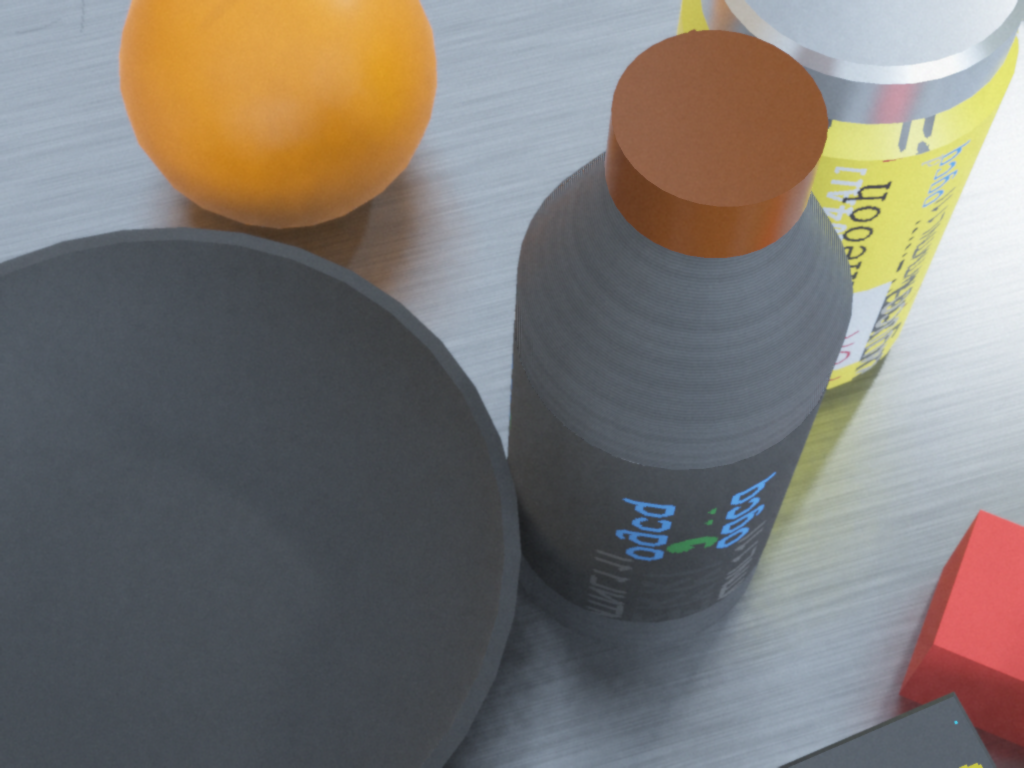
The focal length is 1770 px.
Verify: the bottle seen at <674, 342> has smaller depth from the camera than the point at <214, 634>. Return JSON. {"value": true}
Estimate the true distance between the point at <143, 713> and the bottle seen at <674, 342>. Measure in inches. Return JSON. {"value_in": 5.7}
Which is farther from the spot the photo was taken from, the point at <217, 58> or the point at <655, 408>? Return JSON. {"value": "point at <217, 58>"}
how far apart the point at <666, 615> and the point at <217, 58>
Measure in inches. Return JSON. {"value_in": 5.6}
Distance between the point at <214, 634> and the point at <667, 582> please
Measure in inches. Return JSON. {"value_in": 3.7}
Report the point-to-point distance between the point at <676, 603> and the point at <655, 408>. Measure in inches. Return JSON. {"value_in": 3.1}
